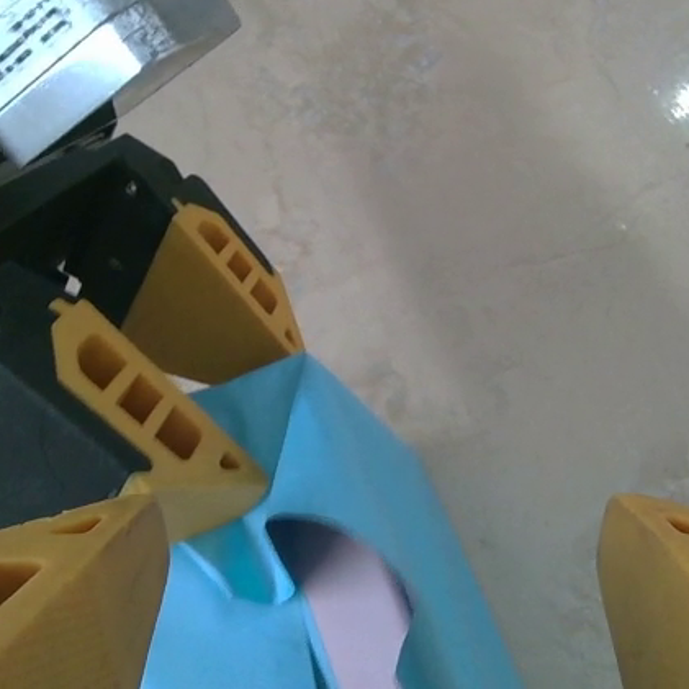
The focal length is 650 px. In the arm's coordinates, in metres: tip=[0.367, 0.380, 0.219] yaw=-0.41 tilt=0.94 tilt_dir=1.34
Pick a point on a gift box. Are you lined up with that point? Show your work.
Gift box: at (352, 611)
Where the gripper would land, going straight down: (499, 575)
Gap right in the picture ≈ -0.021 m
Gap up in the picture ≈ -0.012 m
Picture right, in the arm's axes = (cos(yaw), sin(yaw)) = (cos(-0.41), sin(-0.41)) = (0.917, -0.399)
Picture up, in the arm's axes = (-sin(yaw), cos(yaw)) = (0.399, 0.917)
Move = gap right × picture right + gap up × picture up = -0.021 × (0.917, -0.399) + (-0.012) × (0.399, 0.917) = (-0.024, -0.003) m
Target = tip + move = (0.367, 0.380) + (-0.024, -0.003) = (0.343, 0.377) m
Distance to move = √((-0.024)² + (-0.003)²) = 0.024 m
Lined up (within 0.02 m)? 0.024 ≥ 0.02, so no
